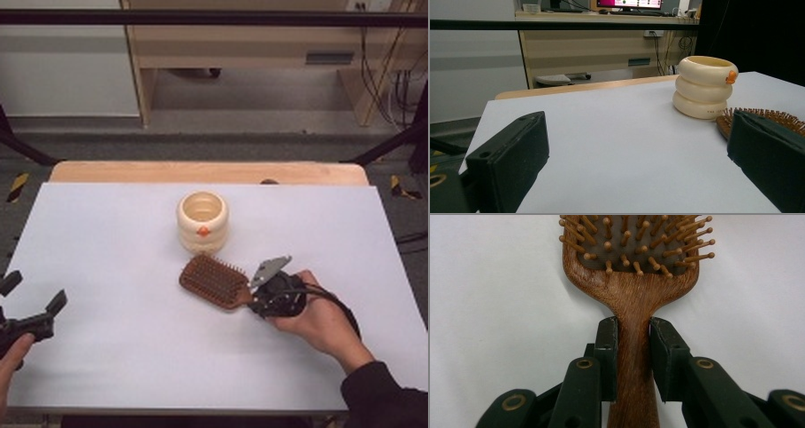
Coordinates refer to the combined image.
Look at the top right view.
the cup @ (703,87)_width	10 cm.
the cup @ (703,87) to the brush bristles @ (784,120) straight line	14 cm.
